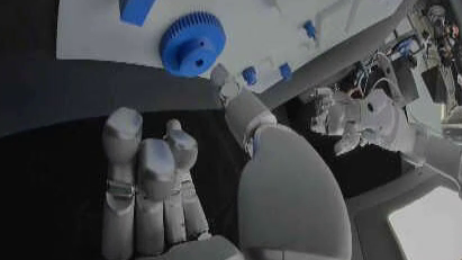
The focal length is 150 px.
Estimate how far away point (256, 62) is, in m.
0.22
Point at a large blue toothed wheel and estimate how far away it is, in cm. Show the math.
Location: (192, 44)
Edges: (172, 73), (211, 14)
Apparent size = √((211 − 172)² + (73 − 14)²) = 71 px
Actual size ≈ 6.1 cm
Distance = focal length × actual size / apparent size = 150 × 6.1 / 71 = 12.9 cm
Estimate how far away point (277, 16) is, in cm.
13.4
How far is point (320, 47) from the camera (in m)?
0.23
